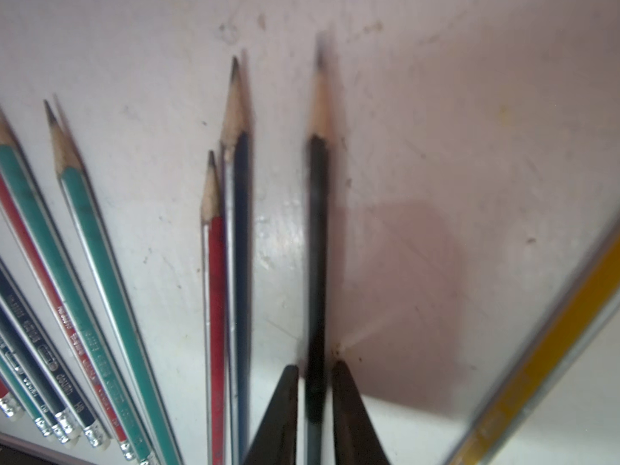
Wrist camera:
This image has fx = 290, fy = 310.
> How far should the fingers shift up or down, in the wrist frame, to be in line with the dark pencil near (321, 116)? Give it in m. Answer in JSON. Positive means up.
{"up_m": 0.077}
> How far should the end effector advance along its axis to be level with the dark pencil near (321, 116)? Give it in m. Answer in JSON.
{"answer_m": 0.009}
